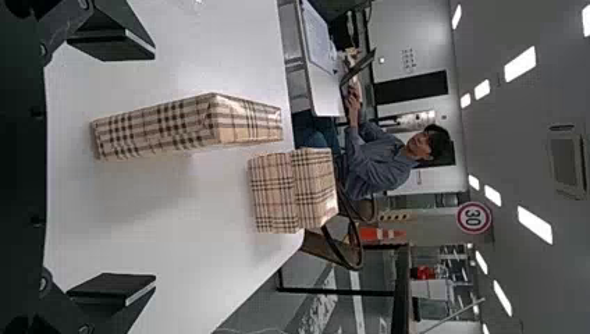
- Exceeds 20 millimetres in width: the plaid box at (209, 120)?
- Yes
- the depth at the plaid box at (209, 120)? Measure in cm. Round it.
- I'd estimate 18 centimetres.
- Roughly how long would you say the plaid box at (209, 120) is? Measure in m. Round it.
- around 0.14 metres
